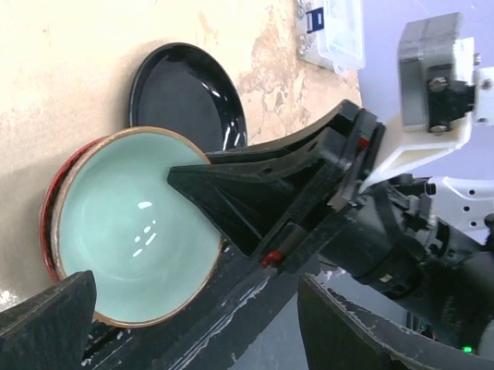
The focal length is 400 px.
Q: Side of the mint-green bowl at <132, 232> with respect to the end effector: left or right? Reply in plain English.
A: To grasp the mint-green bowl at <132, 232>, the jaws have to slide left.
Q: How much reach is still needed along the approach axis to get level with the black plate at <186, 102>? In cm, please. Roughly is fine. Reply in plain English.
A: For the fingertips to be even with the black plate at <186, 102>, the arm must advance 24 cm.
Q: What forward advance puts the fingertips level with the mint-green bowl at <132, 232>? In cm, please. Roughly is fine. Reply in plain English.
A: In the pointing direction, the distance still to close between the jaws and the mint-green bowl at <132, 232> is 9 cm.
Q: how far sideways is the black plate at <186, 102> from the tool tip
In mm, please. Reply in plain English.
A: I need to move sideways to line up with the black plate at <186, 102>, and the move is 19 mm left.
